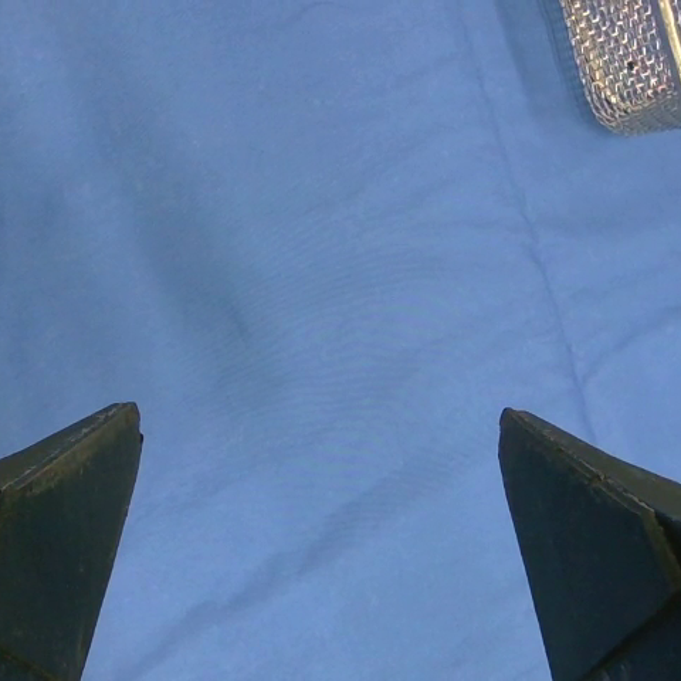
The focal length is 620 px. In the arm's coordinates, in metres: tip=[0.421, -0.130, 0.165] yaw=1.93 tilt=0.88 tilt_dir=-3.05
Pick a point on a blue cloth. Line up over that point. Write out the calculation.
Blue cloth: pixel (271, 216)
Where the gripper would land: (226, 373)
Error right in the picture ≈ 0.020 m
Error up in the picture ≈ 0.073 m
Picture right, in the arm's axes = (cos(yaw), sin(yaw)) = (cos(1.93), sin(1.93)) = (-0.352, 0.936)
Picture up, in the arm's axes = (-sin(yaw), cos(yaw)) = (-0.936, -0.352)
Move = error right × picture right + error up × picture up = 0.020 × (-0.352, 0.936) + 0.073 × (-0.936, -0.352) = (-0.075, -0.007) m
New position = tip + move = (0.421, -0.130) + (-0.075, -0.007) = (0.346, -0.137) m
Length of the move = √((-0.075)² + (-0.007)²) = 0.075 m
Lined up to begin with (within 0.02 m)? 0.075 ≥ 0.02, so no
